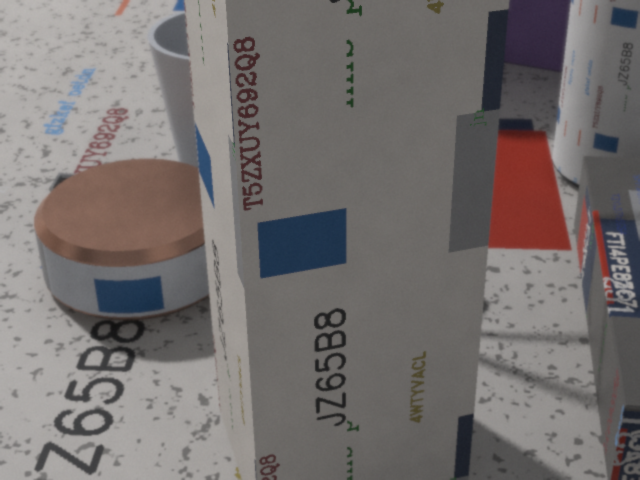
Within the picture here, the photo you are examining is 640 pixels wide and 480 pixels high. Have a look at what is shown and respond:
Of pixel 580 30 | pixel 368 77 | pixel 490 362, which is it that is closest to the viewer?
pixel 368 77

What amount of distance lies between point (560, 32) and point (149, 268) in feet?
1.060

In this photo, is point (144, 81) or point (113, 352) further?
point (144, 81)

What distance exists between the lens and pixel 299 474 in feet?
1.111

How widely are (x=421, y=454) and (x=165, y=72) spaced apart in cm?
23.4

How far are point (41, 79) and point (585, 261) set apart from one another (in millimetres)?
360

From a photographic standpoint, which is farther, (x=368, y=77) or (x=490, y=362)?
(x=490, y=362)

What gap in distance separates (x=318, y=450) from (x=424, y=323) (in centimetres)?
5.4

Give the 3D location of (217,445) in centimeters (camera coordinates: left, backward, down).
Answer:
(3.7, -38.6, 7.4)

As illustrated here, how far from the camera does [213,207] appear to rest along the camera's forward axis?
12.85 inches

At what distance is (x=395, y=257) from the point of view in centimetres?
30.4

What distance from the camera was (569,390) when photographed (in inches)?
16.08

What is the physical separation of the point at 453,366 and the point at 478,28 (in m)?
0.111

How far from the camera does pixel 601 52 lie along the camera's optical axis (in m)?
0.488

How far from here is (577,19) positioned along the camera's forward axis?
49.6 centimetres

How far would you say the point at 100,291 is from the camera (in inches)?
17.20

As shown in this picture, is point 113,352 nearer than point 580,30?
Yes

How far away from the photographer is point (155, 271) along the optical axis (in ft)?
1.421

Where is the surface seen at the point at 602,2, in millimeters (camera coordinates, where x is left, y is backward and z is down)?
(-126, -477, -106)

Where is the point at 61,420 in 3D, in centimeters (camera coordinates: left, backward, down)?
(9.6, -39.8, 6.7)

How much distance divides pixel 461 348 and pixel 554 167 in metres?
0.246

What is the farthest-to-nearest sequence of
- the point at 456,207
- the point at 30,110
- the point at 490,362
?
the point at 30,110
the point at 490,362
the point at 456,207

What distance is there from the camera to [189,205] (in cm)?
45.9
